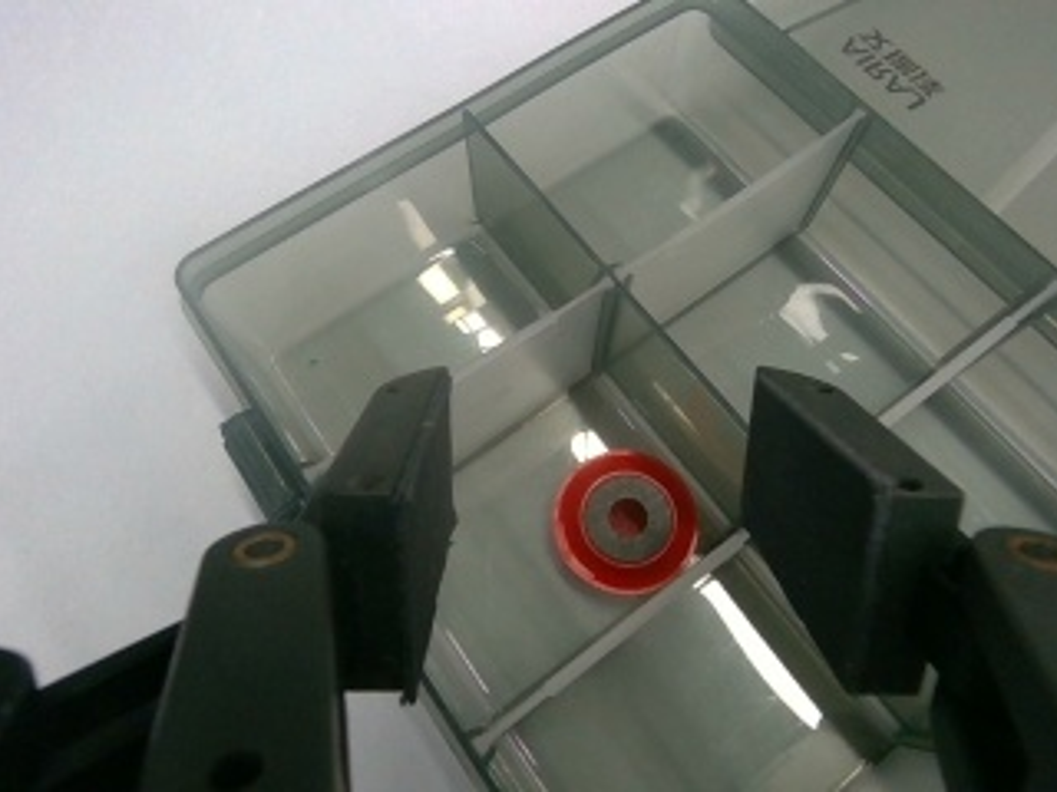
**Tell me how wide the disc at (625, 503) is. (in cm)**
Maybe 2.8cm.

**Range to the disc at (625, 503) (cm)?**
14.8cm, roughly.

